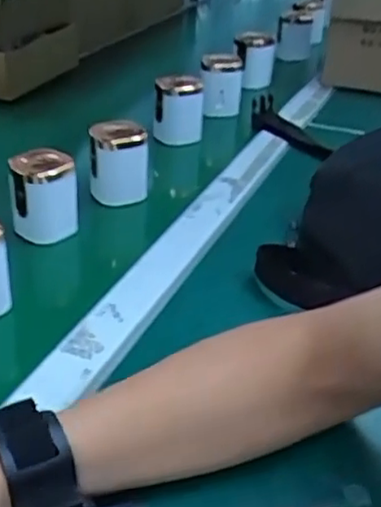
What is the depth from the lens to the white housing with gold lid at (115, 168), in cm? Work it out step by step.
Edge pixels: (118, 119), (118, 207)
Physical size across the line of sight ≈ 9.1 cm
Size in pixels = 207 - 119 = 88 px
Focal length ≈ 650 px
Depth = focal length · physical size / size in pixels = 650 · 9.1 / 88 = 67.2 cm
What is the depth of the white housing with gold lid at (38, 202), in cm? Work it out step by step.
Edge pixels: (43, 147), (43, 245)
Physical size across the line of sight ≈ 9.2 cm
Size in pixels = 245 - 147 = 98 px
Depth = focal length · physical size / size in pixels = 650 · 9.2 / 98 = 61.0 cm
